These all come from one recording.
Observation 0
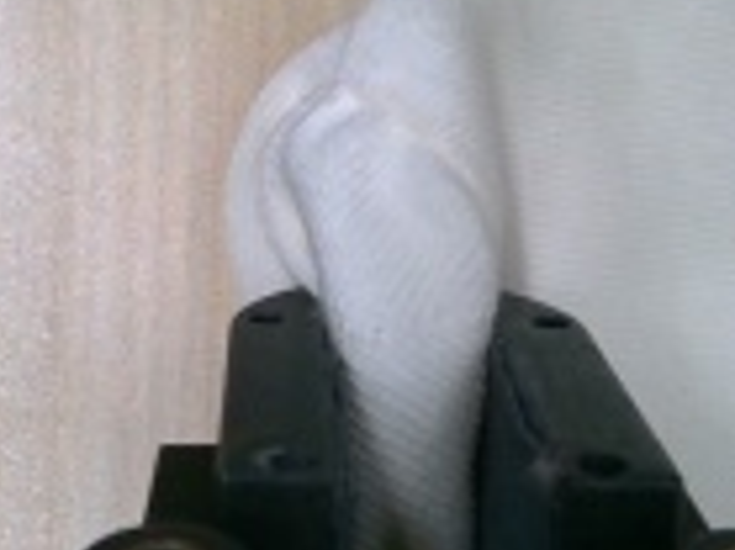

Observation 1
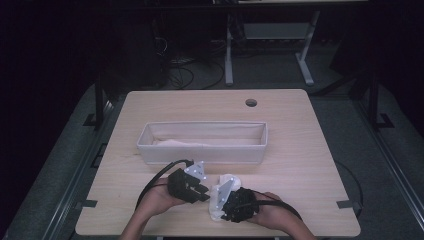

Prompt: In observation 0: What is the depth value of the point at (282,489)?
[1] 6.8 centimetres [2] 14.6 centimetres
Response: [1] 6.8 centimetres

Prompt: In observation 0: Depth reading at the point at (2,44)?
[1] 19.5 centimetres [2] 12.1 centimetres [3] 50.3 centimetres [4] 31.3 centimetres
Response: [2] 12.1 centimetres

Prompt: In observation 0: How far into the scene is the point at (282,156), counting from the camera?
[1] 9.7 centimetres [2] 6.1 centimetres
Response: [1] 9.7 centimetres

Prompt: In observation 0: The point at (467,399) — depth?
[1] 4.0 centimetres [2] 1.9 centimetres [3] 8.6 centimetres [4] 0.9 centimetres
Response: [3] 8.6 centimetres

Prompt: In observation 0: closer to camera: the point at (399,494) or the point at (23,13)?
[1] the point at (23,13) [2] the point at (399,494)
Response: [2] the point at (399,494)

